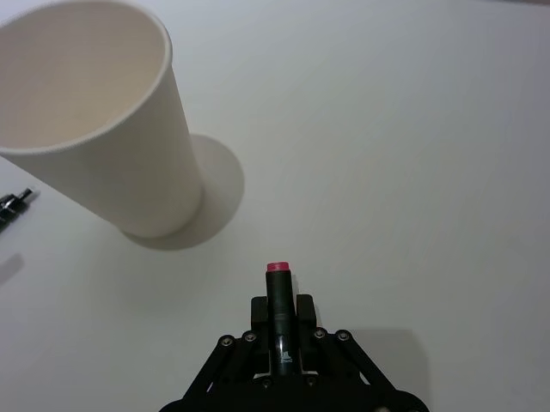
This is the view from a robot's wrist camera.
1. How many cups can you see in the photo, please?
There is one cup in the photo.
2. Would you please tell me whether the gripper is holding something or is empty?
The gripper is holding a slim dark object with a pinkish-red tip.
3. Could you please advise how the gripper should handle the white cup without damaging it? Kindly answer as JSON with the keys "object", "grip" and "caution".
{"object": "white cup", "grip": "hold it gently around the sides or by the rim", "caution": "avoid squeezing hard, as the thin walls could crumple"}
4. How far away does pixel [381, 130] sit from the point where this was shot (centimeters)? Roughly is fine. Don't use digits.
twenty-six centimetres
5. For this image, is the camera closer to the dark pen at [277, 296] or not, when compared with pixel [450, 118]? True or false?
true
